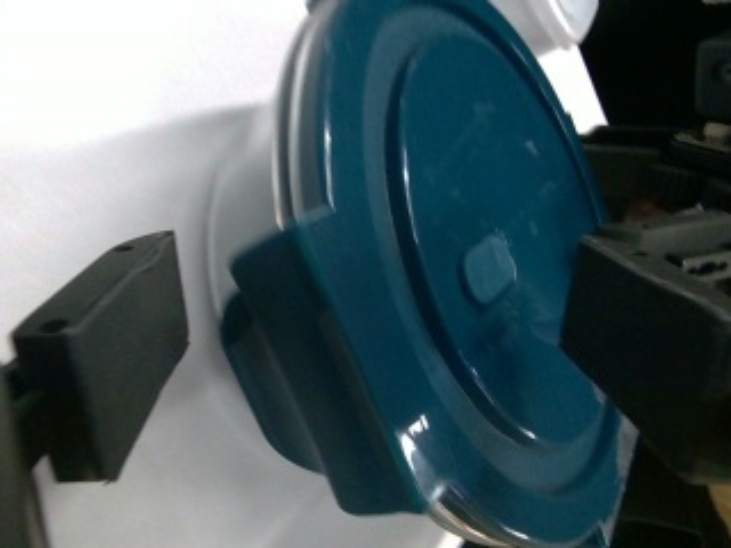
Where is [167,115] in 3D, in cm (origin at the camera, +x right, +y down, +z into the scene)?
(-5.6, -4.5, 13.6)

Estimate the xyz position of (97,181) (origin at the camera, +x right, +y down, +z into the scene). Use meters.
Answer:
(-0.066, -0.023, 0.117)

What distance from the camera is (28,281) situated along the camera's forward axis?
101 mm

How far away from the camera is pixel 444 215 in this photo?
3.79 inches

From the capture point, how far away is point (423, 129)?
9.2cm

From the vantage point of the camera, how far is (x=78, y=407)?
0.063 metres

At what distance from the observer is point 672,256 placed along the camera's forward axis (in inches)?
4.76

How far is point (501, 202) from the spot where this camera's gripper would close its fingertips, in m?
0.036

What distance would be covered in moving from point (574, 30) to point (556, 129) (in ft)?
0.364

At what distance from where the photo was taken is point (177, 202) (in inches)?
5.20

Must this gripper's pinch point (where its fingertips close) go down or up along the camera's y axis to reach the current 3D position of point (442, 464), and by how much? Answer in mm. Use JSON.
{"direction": "down", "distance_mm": 24}

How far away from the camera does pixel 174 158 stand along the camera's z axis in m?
0.135

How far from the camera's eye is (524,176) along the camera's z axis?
0.431 ft

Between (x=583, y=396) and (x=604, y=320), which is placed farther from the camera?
(x=583, y=396)

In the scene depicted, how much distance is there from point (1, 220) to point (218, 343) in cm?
5.7

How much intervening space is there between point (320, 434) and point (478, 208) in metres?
0.060

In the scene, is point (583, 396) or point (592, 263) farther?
point (583, 396)

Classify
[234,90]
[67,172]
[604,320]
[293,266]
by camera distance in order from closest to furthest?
[293,266] < [604,320] < [67,172] < [234,90]

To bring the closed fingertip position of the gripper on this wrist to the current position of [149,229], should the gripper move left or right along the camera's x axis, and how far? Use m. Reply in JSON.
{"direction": "left", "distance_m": 0.060}

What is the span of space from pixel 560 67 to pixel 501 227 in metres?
0.392

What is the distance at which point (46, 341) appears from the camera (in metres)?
0.060

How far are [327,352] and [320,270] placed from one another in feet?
0.038

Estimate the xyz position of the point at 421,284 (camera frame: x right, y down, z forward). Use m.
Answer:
(0.009, 0.002, 0.084)

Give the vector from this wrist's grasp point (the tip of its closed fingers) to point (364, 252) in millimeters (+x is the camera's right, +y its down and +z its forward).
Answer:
(-5, -10, -41)

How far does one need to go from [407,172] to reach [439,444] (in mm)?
45

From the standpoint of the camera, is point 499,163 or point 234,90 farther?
point 234,90

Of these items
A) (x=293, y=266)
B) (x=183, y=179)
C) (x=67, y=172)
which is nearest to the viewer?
(x=293, y=266)
